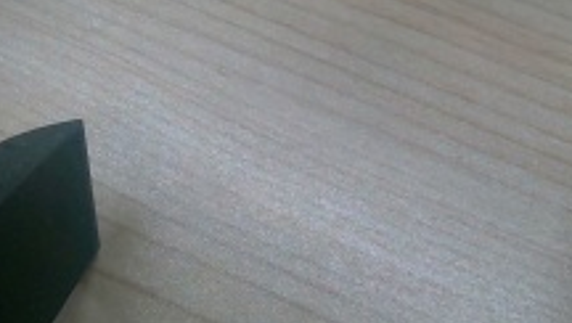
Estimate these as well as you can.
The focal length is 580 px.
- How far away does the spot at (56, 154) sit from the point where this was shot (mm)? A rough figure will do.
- 74 millimetres
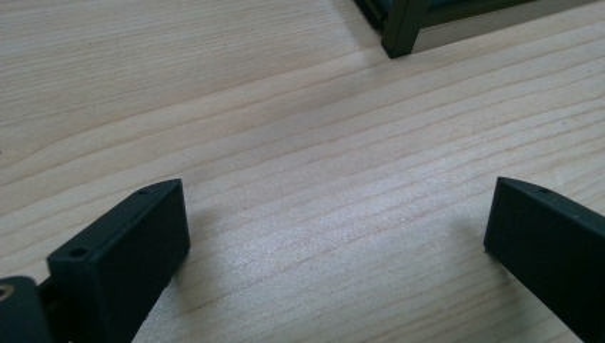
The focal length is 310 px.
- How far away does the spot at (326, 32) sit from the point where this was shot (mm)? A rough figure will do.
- 113 millimetres
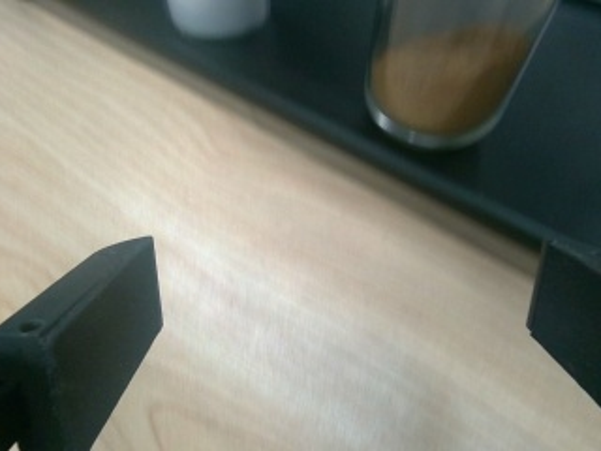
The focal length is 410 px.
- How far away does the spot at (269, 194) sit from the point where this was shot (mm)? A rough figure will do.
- 159 millimetres
